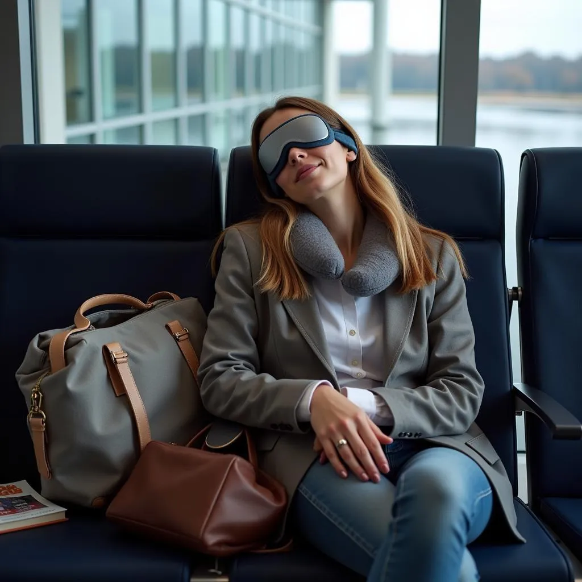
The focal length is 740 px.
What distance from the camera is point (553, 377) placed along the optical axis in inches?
64.8

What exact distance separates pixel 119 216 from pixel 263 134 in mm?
410

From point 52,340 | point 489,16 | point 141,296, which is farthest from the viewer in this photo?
point 489,16

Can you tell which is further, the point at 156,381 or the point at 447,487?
the point at 156,381

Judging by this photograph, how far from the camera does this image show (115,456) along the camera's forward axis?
1.41 m

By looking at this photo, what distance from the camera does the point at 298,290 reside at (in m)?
1.51

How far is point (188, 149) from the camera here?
1770 millimetres

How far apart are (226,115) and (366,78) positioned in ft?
18.7

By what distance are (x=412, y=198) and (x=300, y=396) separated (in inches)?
24.1

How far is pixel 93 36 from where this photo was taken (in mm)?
4082

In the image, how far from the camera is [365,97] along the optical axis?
1320cm

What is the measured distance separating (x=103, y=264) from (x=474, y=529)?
1008mm

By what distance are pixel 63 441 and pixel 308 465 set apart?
1.53 feet

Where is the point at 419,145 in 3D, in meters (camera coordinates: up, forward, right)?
(0.35, 1.77, 0.31)

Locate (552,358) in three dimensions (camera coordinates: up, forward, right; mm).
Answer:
(-151, 1651, 586)

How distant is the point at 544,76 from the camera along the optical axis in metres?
2.46

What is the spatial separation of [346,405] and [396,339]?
22 cm

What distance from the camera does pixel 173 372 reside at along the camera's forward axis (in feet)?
4.99

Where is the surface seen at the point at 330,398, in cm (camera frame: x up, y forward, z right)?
(-20, 137, 7)

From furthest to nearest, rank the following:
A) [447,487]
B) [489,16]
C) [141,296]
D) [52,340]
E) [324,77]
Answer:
[324,77]
[489,16]
[141,296]
[52,340]
[447,487]

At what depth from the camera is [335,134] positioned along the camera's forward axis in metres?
1.57

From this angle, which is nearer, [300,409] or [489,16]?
[300,409]
